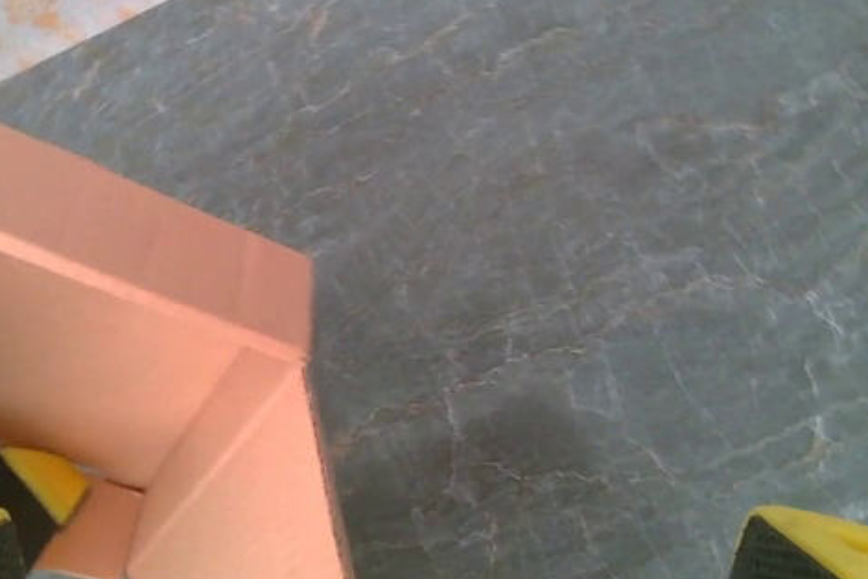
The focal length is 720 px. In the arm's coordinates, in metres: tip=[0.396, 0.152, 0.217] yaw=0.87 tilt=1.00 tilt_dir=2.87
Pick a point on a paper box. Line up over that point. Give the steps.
Paper box: at (107, 330)
Going straight down, the gripper lands at: (688, 572)
Offset right in the picture ~ -0.146 m
Offset up in the picture ~ 0.073 m
Picture right, in the arm's axes = (cos(yaw), sin(yaw)) = (cos(0.87), sin(0.87)) = (0.645, 0.764)
Picture up, in the arm's axes = (-sin(yaw), cos(yaw)) = (-0.764, 0.645)
Move = offset right * picture right + offset up * picture up = -0.146 * (0.645, 0.764) + 0.073 * (-0.764, 0.645) = (-0.150, -0.064) m
Goal = tip + move = (0.396, 0.152) + (-0.150, -0.064) = (0.246, 0.088) m
Distance to move = sqrt((-0.150)**2 + (-0.064)**2) = 0.163 m
Already lined up (within 0.02 m)? 0.163 >= 0.02, so no
